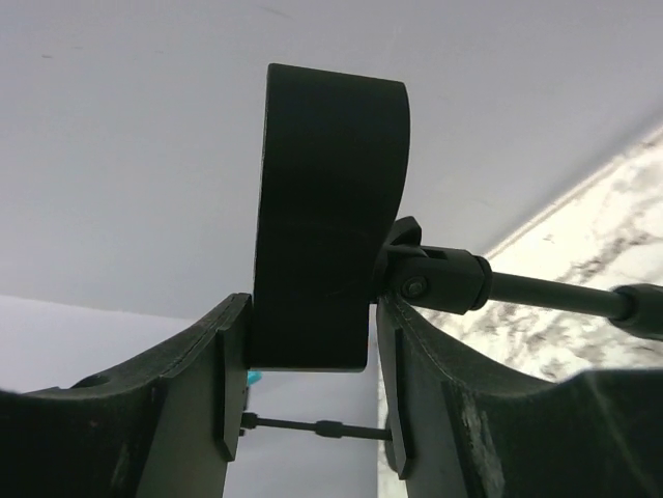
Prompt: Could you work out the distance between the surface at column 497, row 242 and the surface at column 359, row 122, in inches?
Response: 18

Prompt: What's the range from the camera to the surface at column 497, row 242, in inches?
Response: 20

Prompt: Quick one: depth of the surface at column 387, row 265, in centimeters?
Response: 15

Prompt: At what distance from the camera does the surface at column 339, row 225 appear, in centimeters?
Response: 12

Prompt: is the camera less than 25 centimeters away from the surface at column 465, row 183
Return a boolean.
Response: false

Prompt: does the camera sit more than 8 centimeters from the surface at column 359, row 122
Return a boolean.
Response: true

